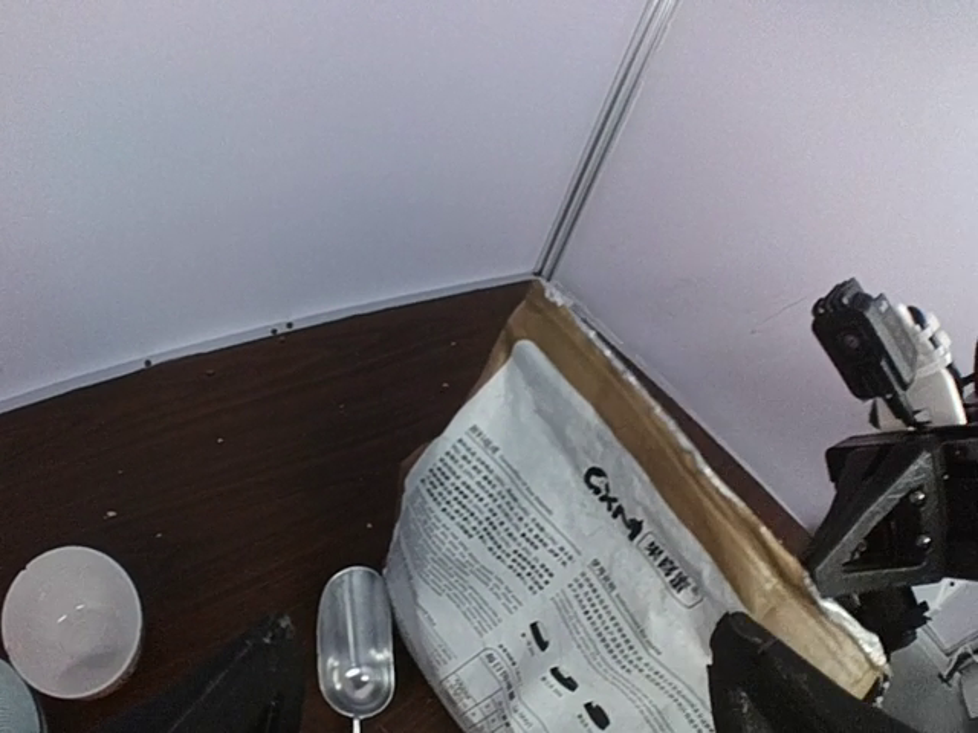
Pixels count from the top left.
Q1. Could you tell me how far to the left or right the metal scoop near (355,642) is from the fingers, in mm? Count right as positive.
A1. -110

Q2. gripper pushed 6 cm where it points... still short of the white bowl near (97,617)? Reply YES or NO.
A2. YES.

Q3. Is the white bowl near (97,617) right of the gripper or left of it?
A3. left

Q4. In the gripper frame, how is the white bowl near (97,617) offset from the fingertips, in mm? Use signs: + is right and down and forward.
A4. [-316, 197, 117]

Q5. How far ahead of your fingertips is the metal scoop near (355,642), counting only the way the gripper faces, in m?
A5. 0.160

